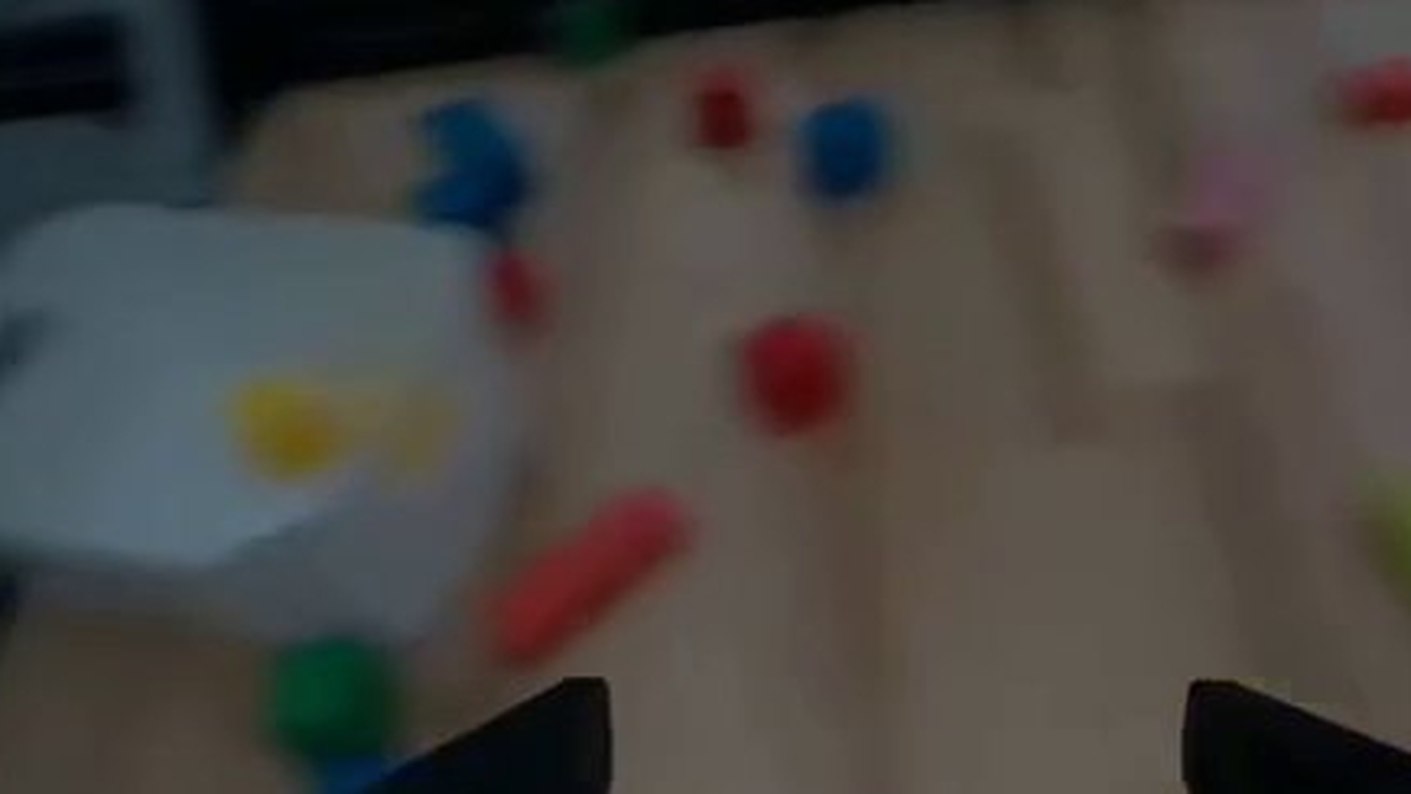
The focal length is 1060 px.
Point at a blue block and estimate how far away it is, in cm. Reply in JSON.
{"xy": [843, 131], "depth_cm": 47.1}
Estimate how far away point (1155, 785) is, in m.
0.31
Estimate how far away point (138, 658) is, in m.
0.38
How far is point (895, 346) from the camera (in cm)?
42.8
